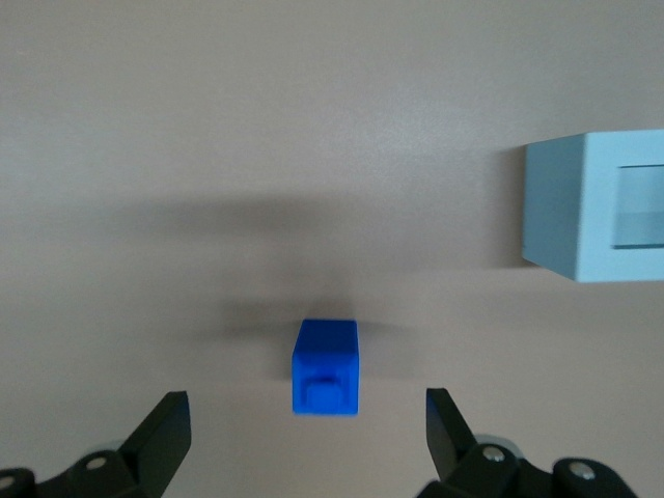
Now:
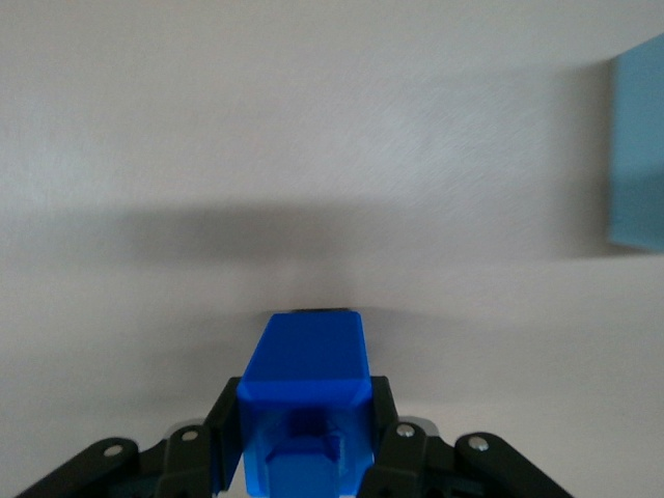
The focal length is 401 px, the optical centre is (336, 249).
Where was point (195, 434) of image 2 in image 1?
on the gripper
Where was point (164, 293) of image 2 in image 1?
[239, 283]
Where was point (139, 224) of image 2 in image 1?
[225, 239]
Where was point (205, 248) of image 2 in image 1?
[266, 255]
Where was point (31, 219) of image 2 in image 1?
[157, 234]
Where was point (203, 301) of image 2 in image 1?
[263, 288]
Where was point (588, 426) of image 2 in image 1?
[507, 376]
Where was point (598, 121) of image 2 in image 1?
[514, 183]
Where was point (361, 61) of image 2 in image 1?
[368, 143]
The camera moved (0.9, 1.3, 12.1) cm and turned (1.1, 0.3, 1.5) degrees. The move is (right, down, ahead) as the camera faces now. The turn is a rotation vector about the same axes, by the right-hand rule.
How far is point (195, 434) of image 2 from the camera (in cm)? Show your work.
Same point in image 1: it moves with the camera, so can't triangulate
Depth by eye ~ 10.9 cm
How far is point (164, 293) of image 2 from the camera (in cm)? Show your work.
Same point in image 1: (239, 283)
Lens distortion: small
Without the rotation = (239, 283) rotated by (-1.1, -0.3, -1.5) degrees = (238, 293)
Shift in x = 238 - 164 = 74 px
Pixels from centre = 238 - 336 = -98 px
Depth = (focal length * move right - pixels from centre * move ahead) / shift = (401 * 0.9 - (-98) * 12.1) / 74 = (360.9 - (-1185.8)) / 74 = 1546.7 / 74 = 20.9 cm
